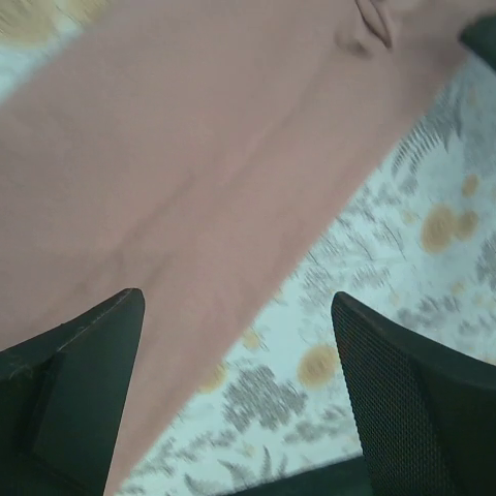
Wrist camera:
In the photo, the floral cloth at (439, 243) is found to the right of the gripper.
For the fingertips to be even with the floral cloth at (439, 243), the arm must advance 6.8 in.
